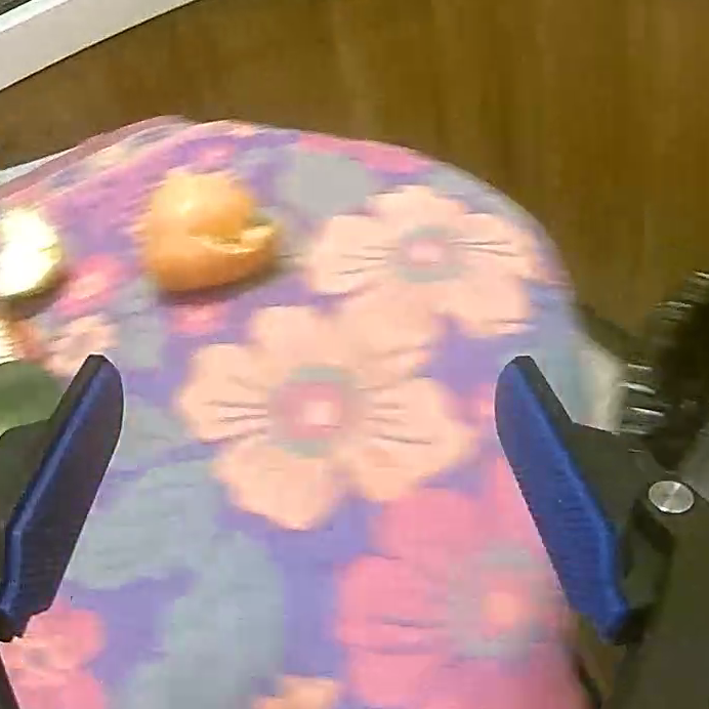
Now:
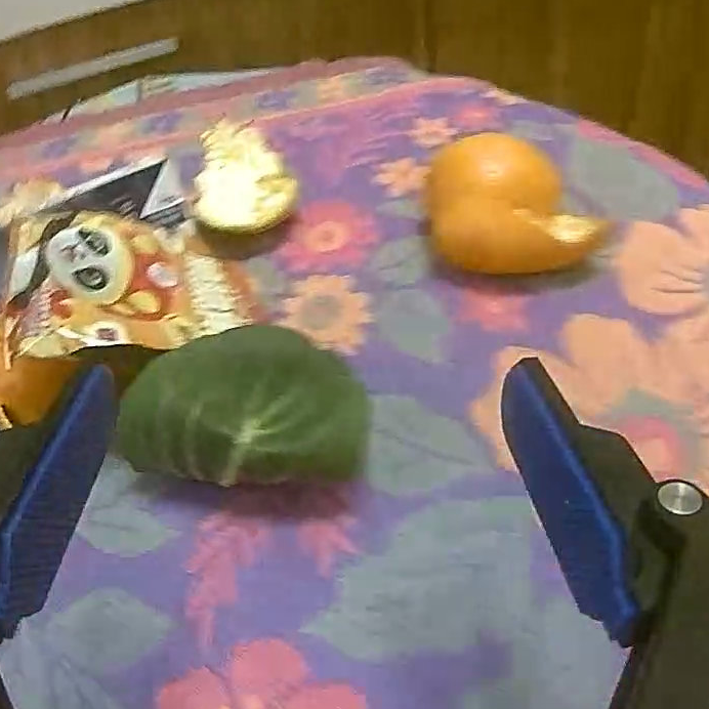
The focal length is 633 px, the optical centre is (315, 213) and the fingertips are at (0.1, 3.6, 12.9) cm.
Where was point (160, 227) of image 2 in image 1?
out of view
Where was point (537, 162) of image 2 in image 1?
[223, 191]
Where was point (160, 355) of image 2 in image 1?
out of view
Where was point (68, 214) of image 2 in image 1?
out of view
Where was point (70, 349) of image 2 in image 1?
out of view
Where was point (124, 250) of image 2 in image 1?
out of view
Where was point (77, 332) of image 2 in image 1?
out of view
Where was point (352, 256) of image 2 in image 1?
[107, 297]
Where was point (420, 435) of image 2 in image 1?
[140, 423]
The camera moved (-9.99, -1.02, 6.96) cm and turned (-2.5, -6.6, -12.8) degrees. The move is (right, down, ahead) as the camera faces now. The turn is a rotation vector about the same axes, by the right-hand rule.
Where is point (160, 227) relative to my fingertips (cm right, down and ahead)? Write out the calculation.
In image 1: out of view, so can't triangulate
Depth ≈ 25.8 cm
Right of the camera ≈ -6.5 cm
Down from the camera ≈ 0.6 cm
Offset = (right, down, depth) − fingertips = (-6.5, 0.6, 25.8) − (0.1, 3.6, 12.9) = (-6.6, -3.0, 12.9) cm
Is that point where the fingertips would close? no
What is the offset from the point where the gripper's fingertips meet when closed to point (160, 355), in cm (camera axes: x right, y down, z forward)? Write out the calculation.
In image 1: out of view, so can't triangulate
Depth ≈ 19.3 cm
Right of the camera ≈ -4.9 cm
Down from the camera ≈ 4.5 cm
Offset = (right, down, depth) − fingertips = (-4.9, 4.5, 19.3) − (0.1, 3.6, 12.9) = (-5.0, 0.9, 6.4) cm
Is that point where the fingertips would close? no
